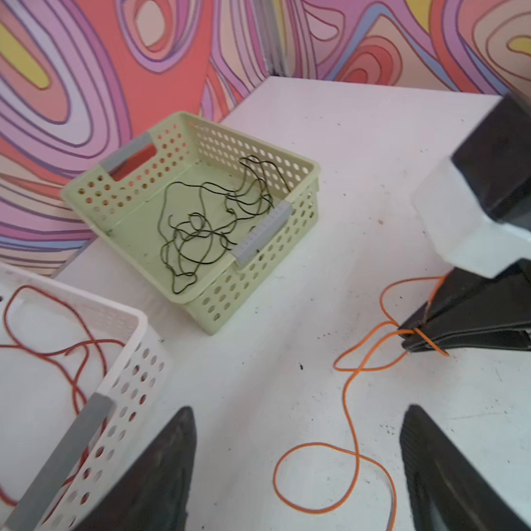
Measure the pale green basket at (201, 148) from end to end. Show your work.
Real size: about 22.7 cm
Edge pixels: (134, 266), (252, 137)
Size in the image = sqrt((252 - 134)^2 + (266 - 137)^2) = 175 px
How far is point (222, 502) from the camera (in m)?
0.259
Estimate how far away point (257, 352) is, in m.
0.332
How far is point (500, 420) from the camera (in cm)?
26.0
